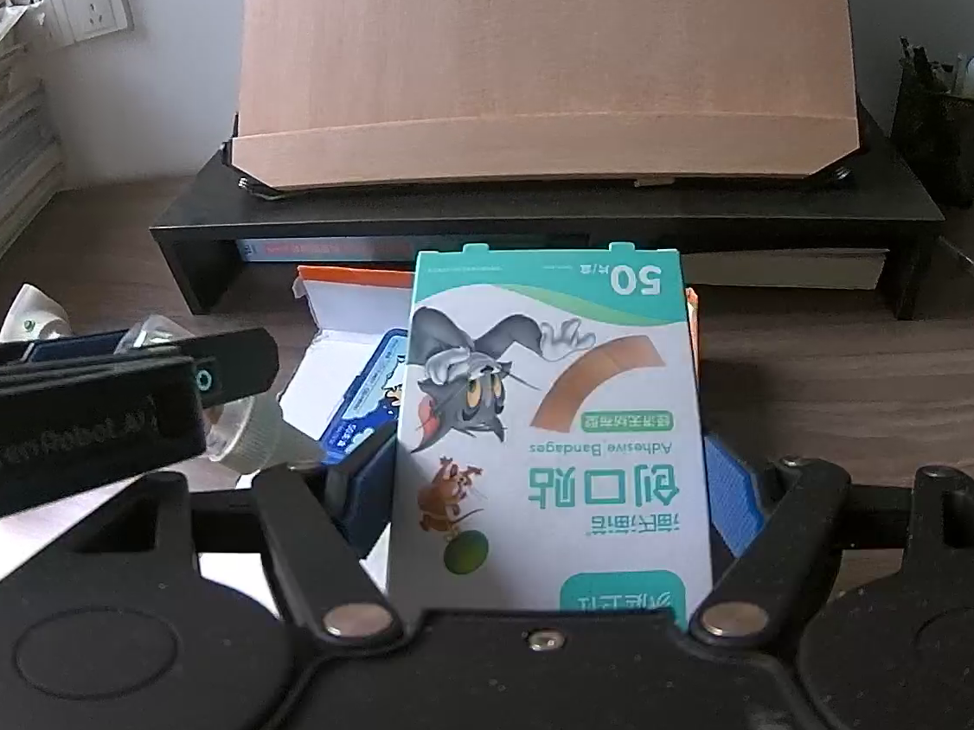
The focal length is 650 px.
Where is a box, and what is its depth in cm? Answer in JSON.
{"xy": [549, 482], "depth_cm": 12.1}
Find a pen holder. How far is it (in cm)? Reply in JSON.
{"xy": [938, 131], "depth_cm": 42.9}
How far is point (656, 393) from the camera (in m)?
0.131
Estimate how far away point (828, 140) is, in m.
0.335
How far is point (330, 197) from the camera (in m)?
0.370
